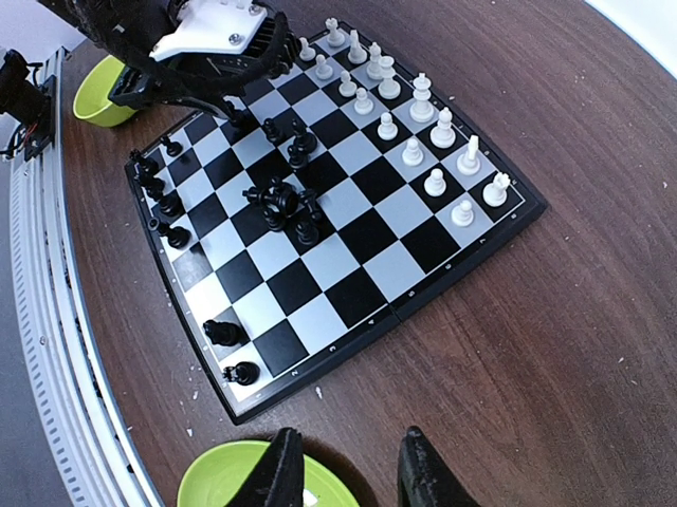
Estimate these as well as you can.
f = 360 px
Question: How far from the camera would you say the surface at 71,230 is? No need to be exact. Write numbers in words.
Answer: Thirty-three centimetres

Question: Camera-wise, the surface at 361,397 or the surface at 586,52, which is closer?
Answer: The surface at 361,397

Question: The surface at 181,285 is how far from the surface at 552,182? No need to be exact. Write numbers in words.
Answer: Thirty-two centimetres

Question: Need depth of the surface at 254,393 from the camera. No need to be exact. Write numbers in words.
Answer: Twenty-three centimetres

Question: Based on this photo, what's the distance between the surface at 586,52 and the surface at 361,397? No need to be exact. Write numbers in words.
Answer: Forty-two centimetres

